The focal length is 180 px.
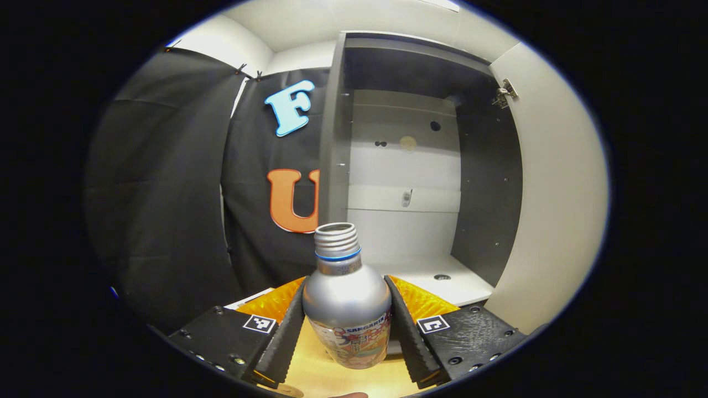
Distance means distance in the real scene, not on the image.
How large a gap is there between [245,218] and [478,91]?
0.971 metres

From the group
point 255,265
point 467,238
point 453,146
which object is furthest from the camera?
point 255,265

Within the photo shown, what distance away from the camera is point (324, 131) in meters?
0.203

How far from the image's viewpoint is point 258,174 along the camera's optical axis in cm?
67.4

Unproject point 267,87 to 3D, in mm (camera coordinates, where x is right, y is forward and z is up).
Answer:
(-446, 677, 690)

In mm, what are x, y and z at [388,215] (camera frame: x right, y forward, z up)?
(103, 482, -47)

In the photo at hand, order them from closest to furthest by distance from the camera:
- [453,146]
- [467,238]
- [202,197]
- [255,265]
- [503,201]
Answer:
[503,201], [467,238], [453,146], [202,197], [255,265]

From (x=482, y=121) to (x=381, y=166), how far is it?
1.044ft

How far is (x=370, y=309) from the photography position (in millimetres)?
81

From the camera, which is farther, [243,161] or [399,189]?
[243,161]

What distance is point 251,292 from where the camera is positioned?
2.204 ft

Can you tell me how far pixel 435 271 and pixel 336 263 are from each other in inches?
15.28

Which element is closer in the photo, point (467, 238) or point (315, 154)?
point (467, 238)

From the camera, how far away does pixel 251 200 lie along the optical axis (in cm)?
67.0

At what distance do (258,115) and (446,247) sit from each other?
1.002 meters

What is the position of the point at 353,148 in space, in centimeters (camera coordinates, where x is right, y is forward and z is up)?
(0.6, 48.2, 16.8)

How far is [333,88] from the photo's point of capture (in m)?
0.197

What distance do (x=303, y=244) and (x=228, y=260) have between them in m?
0.407

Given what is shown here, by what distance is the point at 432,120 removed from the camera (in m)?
0.466

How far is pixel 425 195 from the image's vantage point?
472 mm

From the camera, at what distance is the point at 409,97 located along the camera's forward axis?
0.464 m

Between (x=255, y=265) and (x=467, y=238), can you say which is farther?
(x=255, y=265)

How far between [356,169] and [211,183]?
620 mm
